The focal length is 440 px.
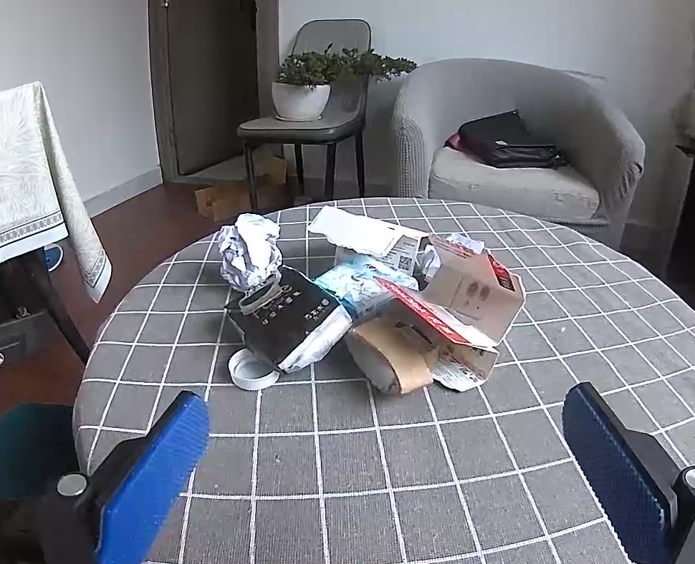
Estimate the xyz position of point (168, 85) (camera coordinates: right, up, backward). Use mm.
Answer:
(-1061, 1117, -2221)

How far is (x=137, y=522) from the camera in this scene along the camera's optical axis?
0.07m

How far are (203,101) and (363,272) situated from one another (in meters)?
2.61

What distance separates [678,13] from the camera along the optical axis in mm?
1056

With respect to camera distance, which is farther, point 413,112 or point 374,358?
point 413,112

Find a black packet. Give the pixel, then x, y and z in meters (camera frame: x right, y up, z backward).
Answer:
[289,320], at (-0.034, -0.023, -0.259)

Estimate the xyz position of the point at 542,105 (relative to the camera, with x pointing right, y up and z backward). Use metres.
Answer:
(0.674, 0.618, -1.346)

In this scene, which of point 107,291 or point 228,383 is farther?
point 107,291

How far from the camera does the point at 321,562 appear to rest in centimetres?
16.1

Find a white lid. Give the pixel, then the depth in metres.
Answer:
(250,373), 0.265 metres

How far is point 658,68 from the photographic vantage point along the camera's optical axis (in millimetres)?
1202

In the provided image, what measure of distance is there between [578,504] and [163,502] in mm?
184

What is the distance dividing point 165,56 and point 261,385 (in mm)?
2510

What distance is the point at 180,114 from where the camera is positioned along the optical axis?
2378 millimetres

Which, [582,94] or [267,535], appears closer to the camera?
[267,535]

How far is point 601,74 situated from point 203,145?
2.27m

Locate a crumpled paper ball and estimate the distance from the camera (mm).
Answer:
[250,250], 326 mm

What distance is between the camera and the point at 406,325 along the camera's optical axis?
0.26 metres

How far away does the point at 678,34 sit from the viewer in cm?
109.7

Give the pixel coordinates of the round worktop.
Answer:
(456,495)

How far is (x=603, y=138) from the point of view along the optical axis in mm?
1043
